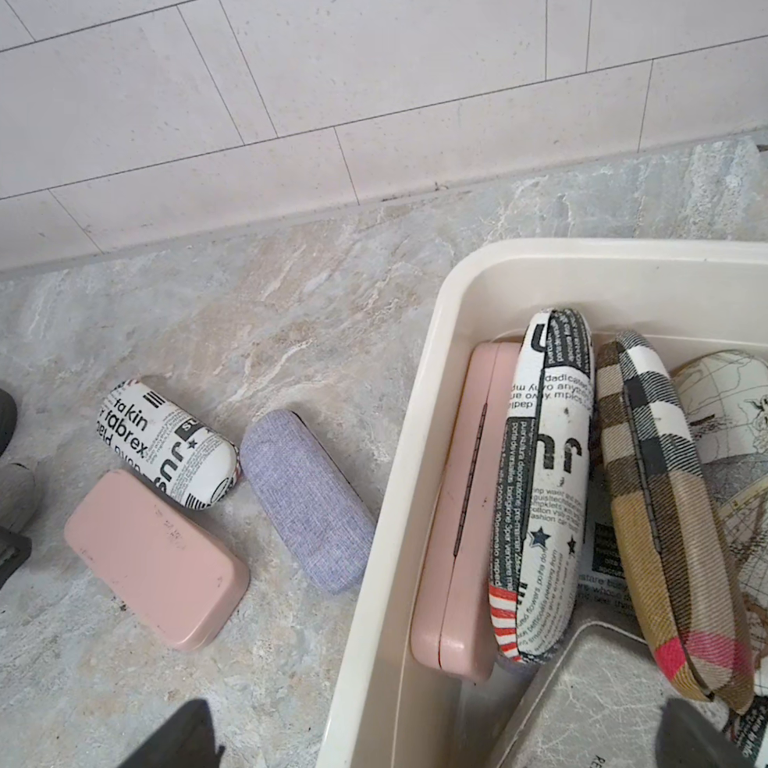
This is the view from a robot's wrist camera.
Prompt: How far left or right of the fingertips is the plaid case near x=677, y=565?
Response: right 3.7 in

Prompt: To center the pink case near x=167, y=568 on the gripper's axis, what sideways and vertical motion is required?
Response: left 7.9 in, down 7.2 in

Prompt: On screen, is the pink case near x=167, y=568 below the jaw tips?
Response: no

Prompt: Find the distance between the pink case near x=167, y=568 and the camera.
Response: 15.8 in

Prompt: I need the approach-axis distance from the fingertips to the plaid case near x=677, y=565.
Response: 3.7 in

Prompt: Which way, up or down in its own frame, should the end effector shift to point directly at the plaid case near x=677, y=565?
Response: down

